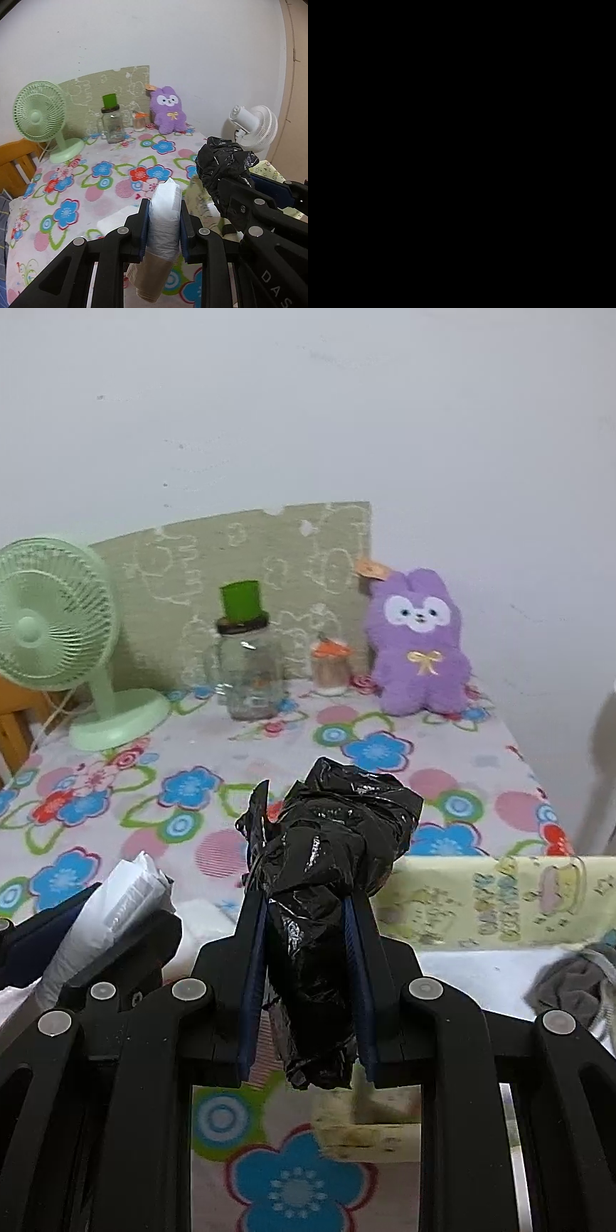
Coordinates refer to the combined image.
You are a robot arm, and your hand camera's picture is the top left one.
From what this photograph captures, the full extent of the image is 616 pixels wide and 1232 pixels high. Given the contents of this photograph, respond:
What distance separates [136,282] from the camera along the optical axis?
71 millimetres

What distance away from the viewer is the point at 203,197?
0.198 m

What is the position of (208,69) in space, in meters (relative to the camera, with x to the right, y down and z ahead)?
(0.265, -0.437, 0.619)

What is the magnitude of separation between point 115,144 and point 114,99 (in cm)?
17.1

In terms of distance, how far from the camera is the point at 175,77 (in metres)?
0.616

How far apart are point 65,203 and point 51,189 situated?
99 mm

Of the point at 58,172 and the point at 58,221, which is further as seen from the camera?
the point at 58,172

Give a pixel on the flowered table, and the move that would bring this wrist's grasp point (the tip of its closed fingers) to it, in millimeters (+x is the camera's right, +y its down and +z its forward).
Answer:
[103,180], offset (-148, 27, 261)

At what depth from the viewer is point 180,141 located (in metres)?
0.534

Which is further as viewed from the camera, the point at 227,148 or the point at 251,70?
the point at 251,70

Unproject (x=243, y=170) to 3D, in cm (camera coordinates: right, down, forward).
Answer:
(7.0, 1.2, 9.8)

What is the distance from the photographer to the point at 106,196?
0.340 meters

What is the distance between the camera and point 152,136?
57.7 centimetres

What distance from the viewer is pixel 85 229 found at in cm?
26.0

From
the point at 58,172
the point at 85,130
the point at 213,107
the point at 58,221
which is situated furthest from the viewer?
the point at 213,107

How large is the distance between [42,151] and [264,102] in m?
1.422

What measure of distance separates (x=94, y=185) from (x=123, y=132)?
0.256m

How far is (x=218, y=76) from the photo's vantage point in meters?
0.646
